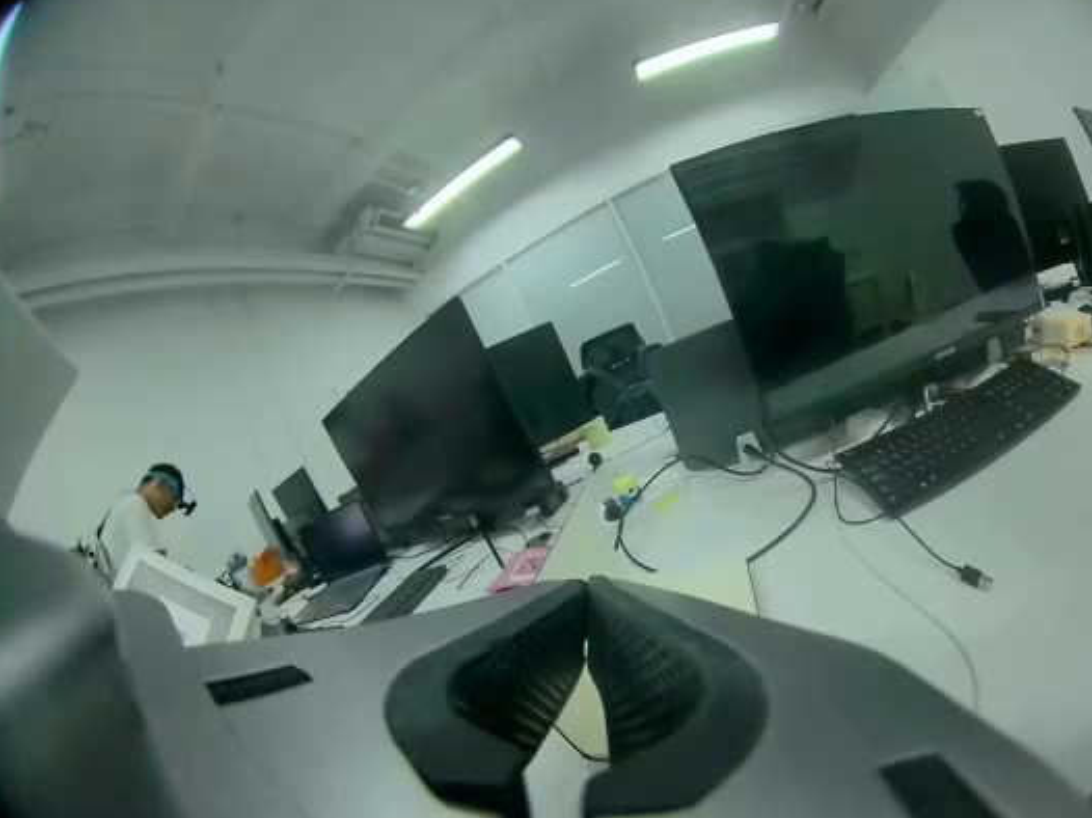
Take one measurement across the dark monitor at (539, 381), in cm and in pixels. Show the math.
Actual size: about 39.2 cm
Endpoints: (518, 334), (564, 434)
Size in pixels = sqrt((564 - 518)^2 + (434 - 334)^2) = 110 px
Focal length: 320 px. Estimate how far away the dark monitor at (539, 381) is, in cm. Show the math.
Depth = focal length * actual size / size in pixels = 320 * 39.2 / 110 = 114.0 cm
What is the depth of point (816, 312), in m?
0.351
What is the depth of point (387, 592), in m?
0.674
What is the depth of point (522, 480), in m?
0.569
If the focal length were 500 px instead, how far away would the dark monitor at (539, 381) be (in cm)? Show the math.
Depth = focal length * actual size / size in pixels = 500 * 39.2 / 110 = 178.2 cm
